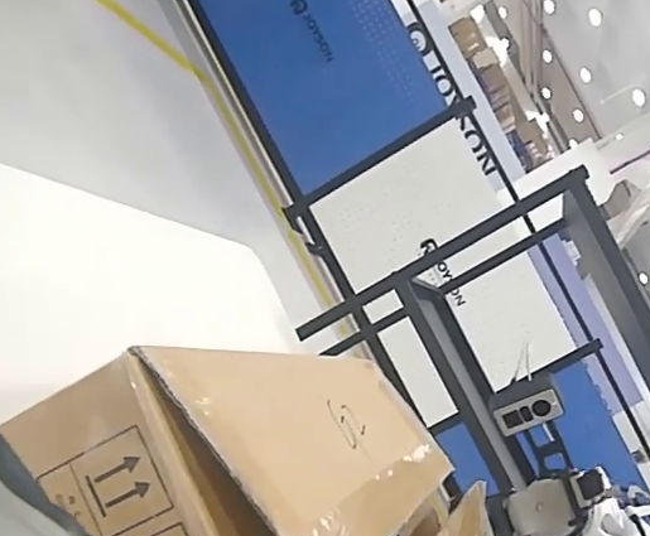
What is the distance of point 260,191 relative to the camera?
338.4 centimetres

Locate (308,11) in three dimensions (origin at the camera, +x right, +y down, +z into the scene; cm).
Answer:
(-6.3, -132.8, 362.1)

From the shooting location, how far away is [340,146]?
3482mm

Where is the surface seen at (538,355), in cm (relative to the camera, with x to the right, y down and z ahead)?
(109.4, 42.5, 302.7)

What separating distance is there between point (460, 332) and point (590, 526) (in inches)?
33.73

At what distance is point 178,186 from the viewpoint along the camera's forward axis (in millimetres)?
2542

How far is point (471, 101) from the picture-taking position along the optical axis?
3.31 m

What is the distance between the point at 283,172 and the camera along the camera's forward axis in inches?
140.84

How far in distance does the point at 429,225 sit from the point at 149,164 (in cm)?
141.9

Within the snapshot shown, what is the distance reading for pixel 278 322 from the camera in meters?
0.85

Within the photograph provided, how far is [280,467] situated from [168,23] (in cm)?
358.1

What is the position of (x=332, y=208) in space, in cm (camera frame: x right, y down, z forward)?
(4.8, -31.0, 346.2)

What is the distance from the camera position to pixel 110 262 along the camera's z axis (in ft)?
1.89

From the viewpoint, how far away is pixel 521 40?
566.4 centimetres

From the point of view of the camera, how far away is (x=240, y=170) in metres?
3.29

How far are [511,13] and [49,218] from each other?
231.26 inches

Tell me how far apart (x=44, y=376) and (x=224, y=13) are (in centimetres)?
367.4

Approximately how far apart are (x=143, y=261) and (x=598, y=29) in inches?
234.25
